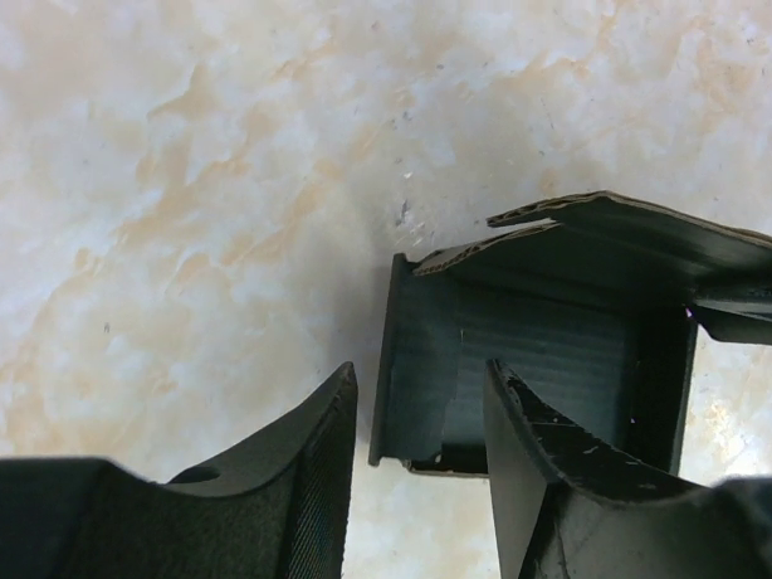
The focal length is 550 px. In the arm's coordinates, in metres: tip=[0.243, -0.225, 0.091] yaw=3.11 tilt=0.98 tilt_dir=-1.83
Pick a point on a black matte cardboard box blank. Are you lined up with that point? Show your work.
Black matte cardboard box blank: pixel (557, 298)
Spot straight below the gripper: (360, 361)
Error right in the image ≈ 0.088 m
Error up in the image ≈ 0.028 m
Image right, in the arm's axes = (cos(yaw), sin(yaw)) = (cos(3.11), sin(3.11)) = (-1.000, 0.032)
Image up, in the arm's axes = (-sin(yaw), cos(yaw)) = (-0.032, -1.000)
Move = error right × image right + error up × image up = 0.088 × (-1.000, 0.032) + 0.028 × (-0.032, -1.000) = (-0.089, -0.025) m
New position = tip + move = (0.243, -0.225) + (-0.089, -0.025) = (0.154, -0.250) m
Length of the move = √((-0.089)² + (-0.025)²) = 0.092 m
Lined up (within 0.02 m)? 0.092 ≥ 0.02, so no
